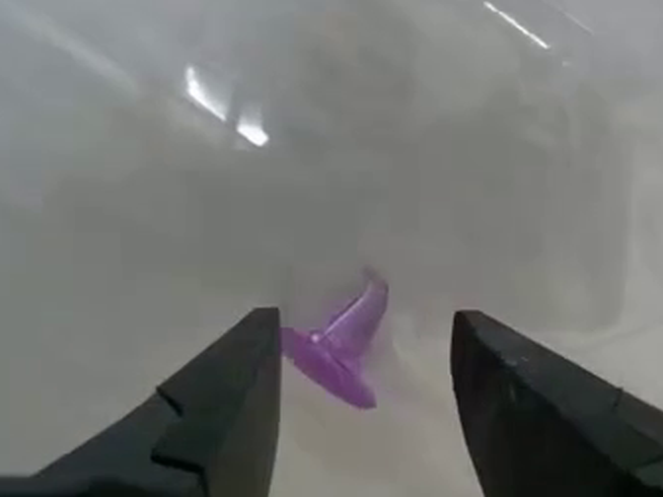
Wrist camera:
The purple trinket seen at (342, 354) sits 122 mm from the camera.
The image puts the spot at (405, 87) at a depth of 110 mm.
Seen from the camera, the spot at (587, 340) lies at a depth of 123 mm.
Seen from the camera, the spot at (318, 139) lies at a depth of 112 mm.
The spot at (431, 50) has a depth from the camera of 109 mm.
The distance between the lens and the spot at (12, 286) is 117 mm.
